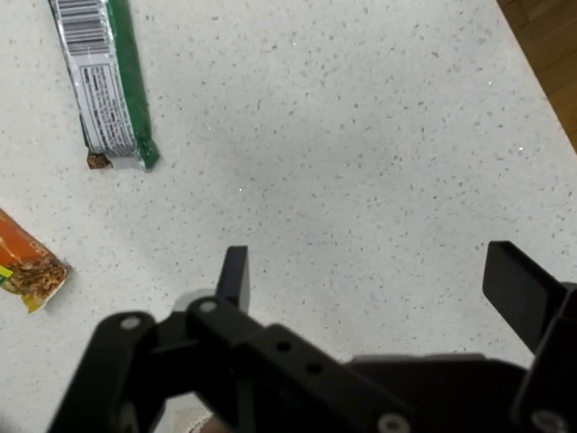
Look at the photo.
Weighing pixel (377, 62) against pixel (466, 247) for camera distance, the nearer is pixel (377, 62).
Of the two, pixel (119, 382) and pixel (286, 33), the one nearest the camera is pixel (119, 382).
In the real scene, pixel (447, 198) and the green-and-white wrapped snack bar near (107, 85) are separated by 233 millimeters, point to point.
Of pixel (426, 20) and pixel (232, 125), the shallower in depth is pixel (426, 20).
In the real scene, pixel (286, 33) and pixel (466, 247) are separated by 189 millimeters, point to point.
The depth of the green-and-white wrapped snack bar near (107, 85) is 275 millimeters.
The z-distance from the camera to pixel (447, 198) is 300 millimeters.
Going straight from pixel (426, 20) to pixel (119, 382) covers 253 millimeters.
